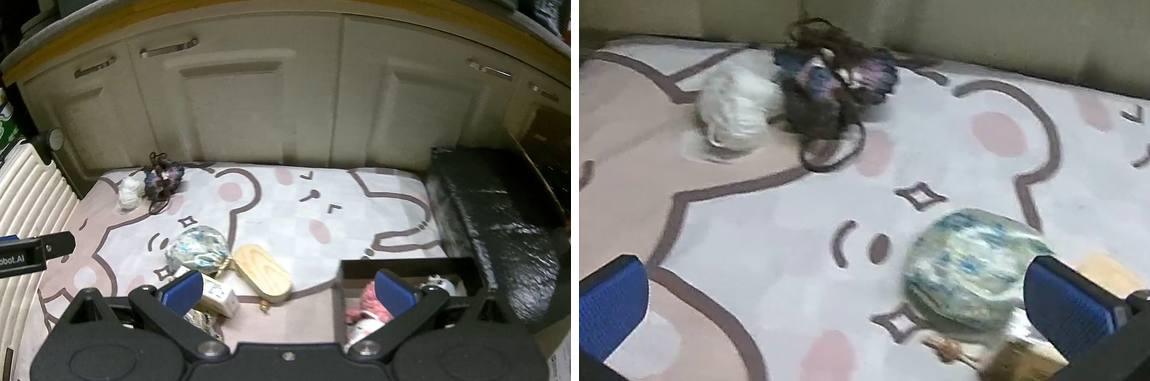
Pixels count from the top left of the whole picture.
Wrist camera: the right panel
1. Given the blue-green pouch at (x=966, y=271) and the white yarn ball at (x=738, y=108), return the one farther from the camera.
The white yarn ball is deeper.
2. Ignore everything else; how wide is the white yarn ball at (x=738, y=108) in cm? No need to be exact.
Roughly 6 centimeters.
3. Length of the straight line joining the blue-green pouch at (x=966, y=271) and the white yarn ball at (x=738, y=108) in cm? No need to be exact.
Roughly 19 centimeters.
